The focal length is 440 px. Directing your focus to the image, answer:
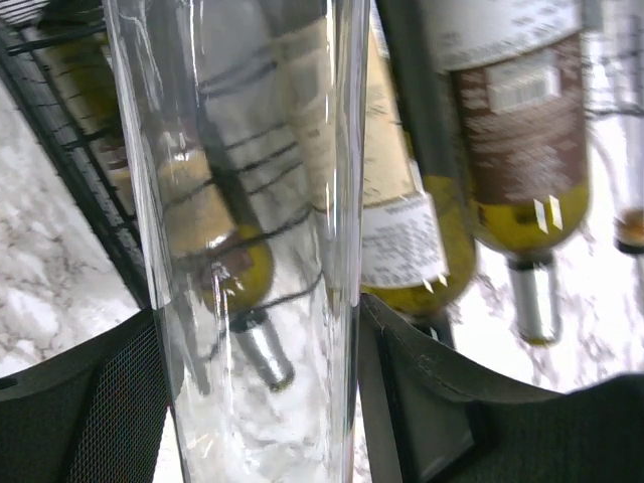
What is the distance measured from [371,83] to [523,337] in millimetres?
238

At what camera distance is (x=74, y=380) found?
0.072 metres

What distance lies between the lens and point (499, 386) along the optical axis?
0.072 metres

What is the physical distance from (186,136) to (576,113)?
0.207 m

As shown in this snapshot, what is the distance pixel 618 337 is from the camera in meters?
0.686

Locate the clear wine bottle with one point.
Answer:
[245,151]

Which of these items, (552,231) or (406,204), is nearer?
(406,204)

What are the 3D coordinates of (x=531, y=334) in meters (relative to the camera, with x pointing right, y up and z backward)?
(0.148, -0.066, -0.320)

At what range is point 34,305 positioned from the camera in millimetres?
295

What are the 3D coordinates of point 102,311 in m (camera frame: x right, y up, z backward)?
(-0.168, -0.053, -0.319)

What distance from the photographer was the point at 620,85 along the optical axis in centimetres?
30.6

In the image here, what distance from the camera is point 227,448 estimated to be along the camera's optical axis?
0.135 meters

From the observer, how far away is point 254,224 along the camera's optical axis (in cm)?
12.4

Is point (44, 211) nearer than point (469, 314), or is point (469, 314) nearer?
point (44, 211)

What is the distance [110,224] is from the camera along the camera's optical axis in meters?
0.194

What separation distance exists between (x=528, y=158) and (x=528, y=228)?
0.047 metres

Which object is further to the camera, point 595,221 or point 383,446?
point 595,221

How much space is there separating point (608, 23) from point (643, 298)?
0.545m
